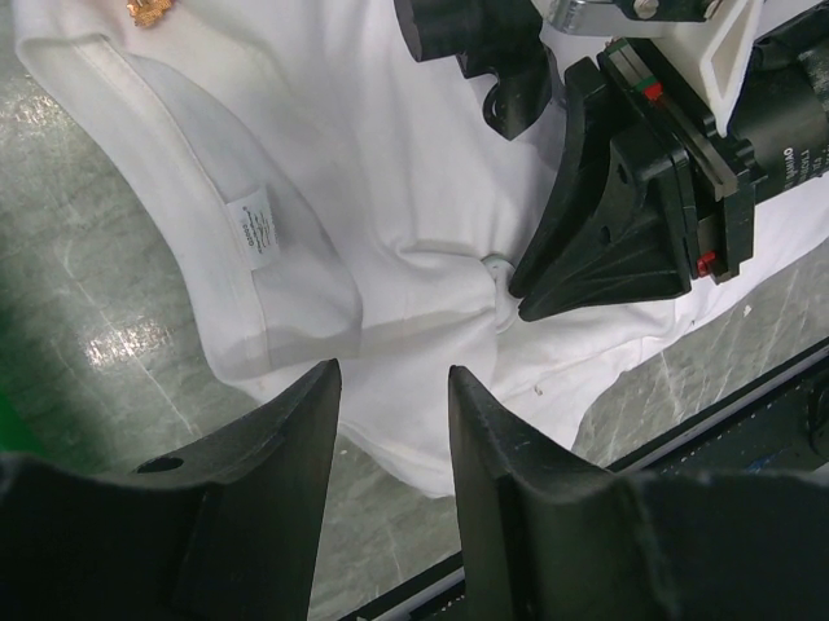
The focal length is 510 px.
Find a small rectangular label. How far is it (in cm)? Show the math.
Position in the image: (251, 216)
Opposite edges: (246, 197), (267, 264)
Span in pixels = √((267 - 246)² + (264 - 197)²) = 70 px
Actual span ≈ 3.0 cm
Depth = focal length × actual span / span in pixels = 510 × 3.0 / 70 = 21.9 cm
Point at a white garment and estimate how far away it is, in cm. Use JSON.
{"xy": [301, 100], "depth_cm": 21.0}
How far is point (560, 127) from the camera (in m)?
0.263
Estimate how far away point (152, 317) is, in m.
0.214
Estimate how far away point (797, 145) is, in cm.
16.9
